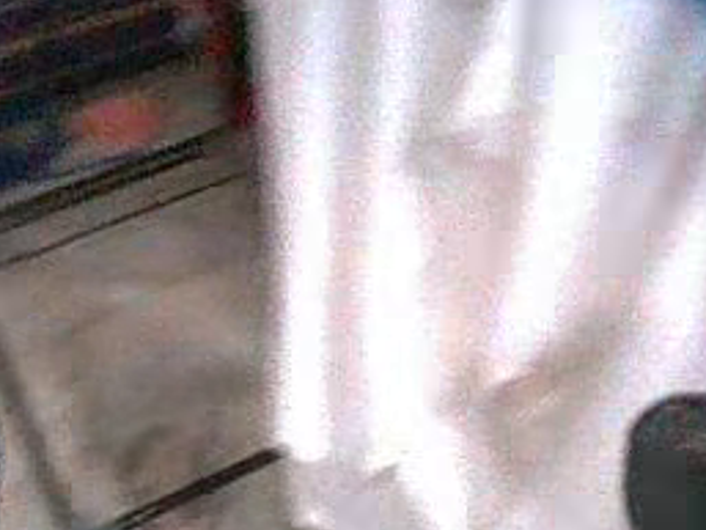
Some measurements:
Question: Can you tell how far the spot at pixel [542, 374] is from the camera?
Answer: 712 millimeters

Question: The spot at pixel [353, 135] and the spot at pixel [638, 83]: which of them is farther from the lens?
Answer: the spot at pixel [353, 135]

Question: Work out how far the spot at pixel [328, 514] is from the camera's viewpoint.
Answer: 873 millimeters

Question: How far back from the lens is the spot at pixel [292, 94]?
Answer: 725 millimeters

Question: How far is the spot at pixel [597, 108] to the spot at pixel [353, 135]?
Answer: 162 millimeters

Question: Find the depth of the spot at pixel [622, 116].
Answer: 617 millimeters

